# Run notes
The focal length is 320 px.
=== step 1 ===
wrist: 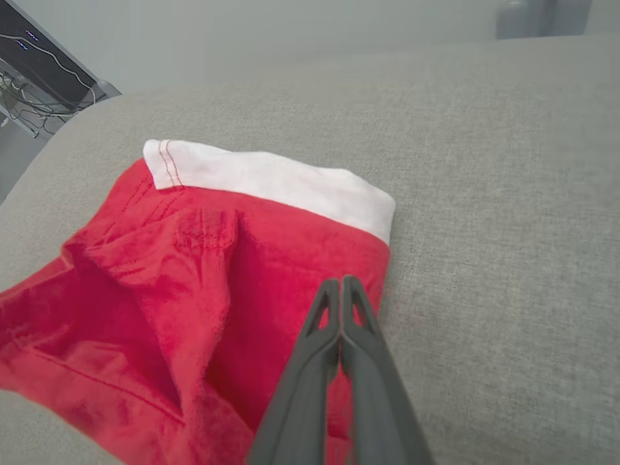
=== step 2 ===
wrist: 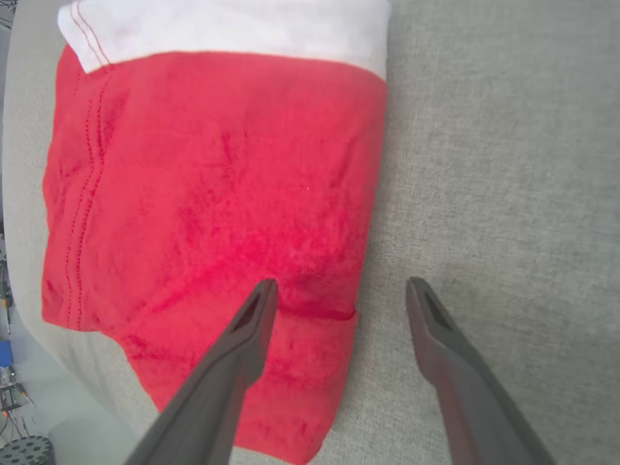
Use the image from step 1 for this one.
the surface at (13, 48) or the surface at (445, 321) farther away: The surface at (13, 48)
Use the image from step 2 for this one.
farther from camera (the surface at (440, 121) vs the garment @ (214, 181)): The garment @ (214, 181)
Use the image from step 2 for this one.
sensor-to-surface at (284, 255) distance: 0.13m
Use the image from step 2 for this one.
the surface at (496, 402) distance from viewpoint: 0.06m
